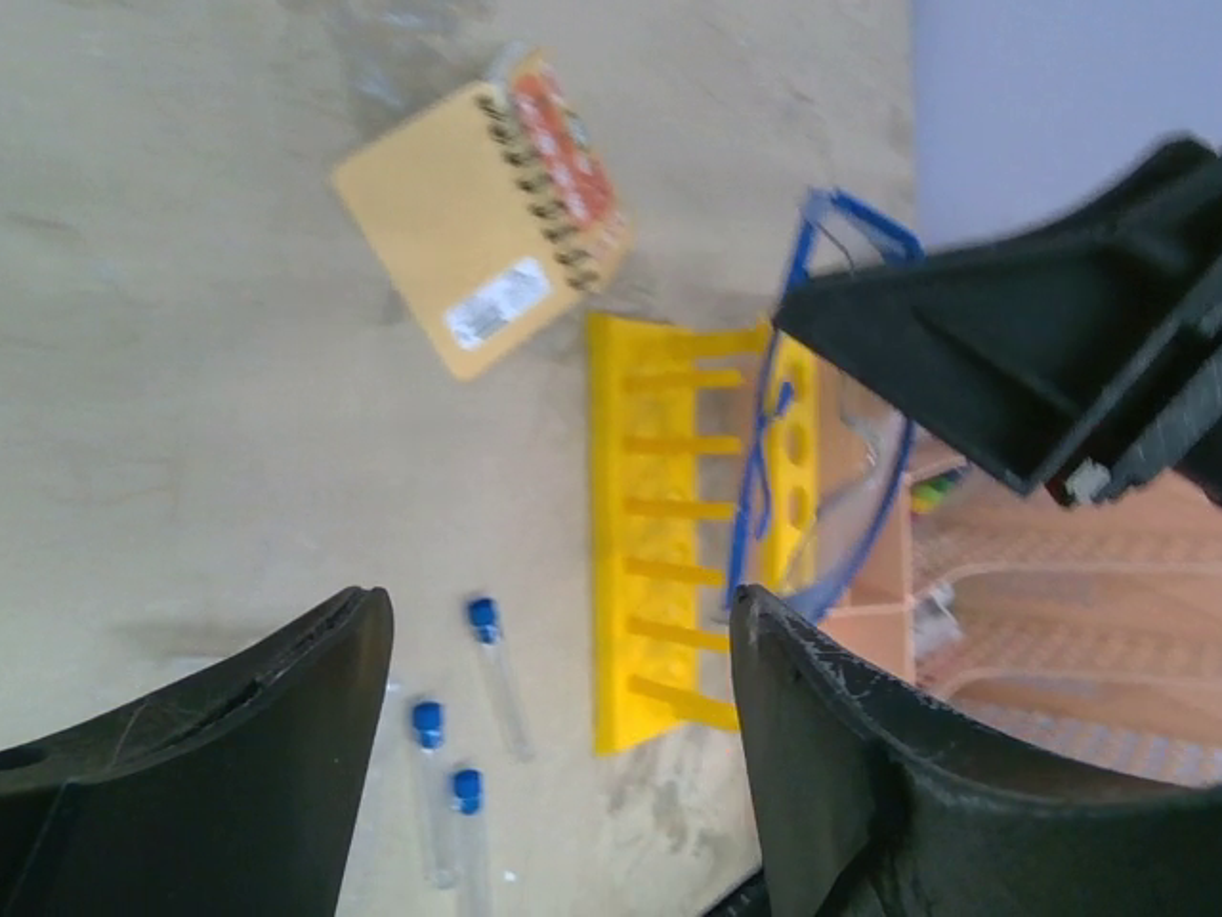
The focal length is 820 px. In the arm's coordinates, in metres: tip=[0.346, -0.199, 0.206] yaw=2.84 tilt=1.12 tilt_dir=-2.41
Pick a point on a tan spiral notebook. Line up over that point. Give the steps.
Tan spiral notebook: pixel (478, 191)
Where the gripper would land: (164, 558)
Gap right in the image: about 0.112 m
Gap up in the image: about 0.153 m
Image right, in the arm's axes = (cos(yaw), sin(yaw)) = (cos(2.84), sin(2.84)) = (-0.955, 0.297)
Image up, in the arm's axes = (-sin(yaw), cos(yaw)) = (-0.297, -0.955)
Move = gap right * image right + gap up * image up = 0.112 * (-0.955, 0.297) + 0.153 * (-0.297, -0.955) = (-0.152, -0.113) m
Goal = tip + move = (0.346, -0.199) + (-0.152, -0.113) = (0.194, -0.312) m
Length of the move = sqrt((-0.152)^2 + (-0.113)^2) = 0.189 m
Already lined up (within 0.02 m)? 0.189 >= 0.02, so no
